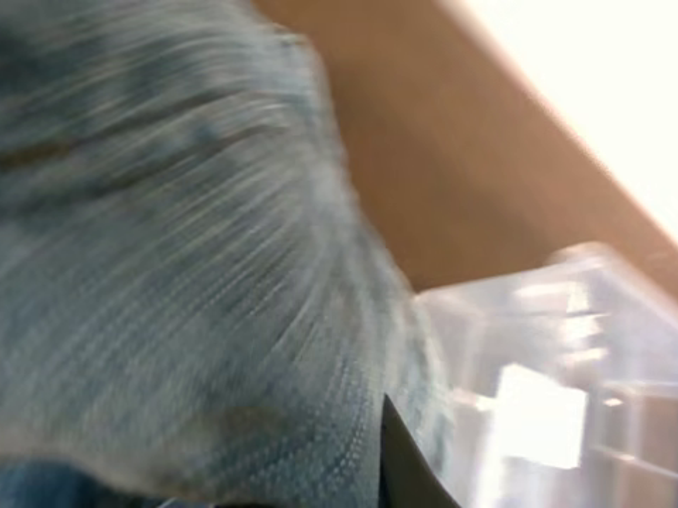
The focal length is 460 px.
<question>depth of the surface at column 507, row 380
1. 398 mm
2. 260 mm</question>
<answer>1</answer>
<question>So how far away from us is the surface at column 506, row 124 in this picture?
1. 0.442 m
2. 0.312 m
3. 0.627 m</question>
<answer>1</answer>
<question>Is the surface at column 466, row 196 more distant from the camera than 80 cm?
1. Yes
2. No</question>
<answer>2</answer>
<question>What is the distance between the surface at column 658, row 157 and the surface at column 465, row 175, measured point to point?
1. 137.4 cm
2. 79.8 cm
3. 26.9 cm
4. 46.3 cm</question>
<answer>3</answer>
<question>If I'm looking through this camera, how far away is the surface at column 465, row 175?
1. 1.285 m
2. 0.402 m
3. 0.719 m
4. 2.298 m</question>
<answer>2</answer>
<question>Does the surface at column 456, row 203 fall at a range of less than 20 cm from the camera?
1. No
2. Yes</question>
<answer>1</answer>
